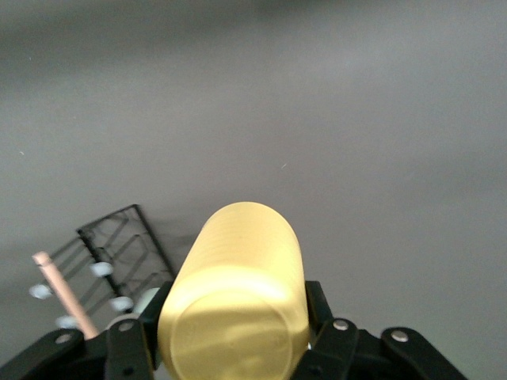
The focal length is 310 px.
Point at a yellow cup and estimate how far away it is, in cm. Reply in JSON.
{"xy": [233, 322], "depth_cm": 11.7}
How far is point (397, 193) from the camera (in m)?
0.555
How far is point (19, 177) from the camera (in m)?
0.570
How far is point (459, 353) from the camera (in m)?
0.652
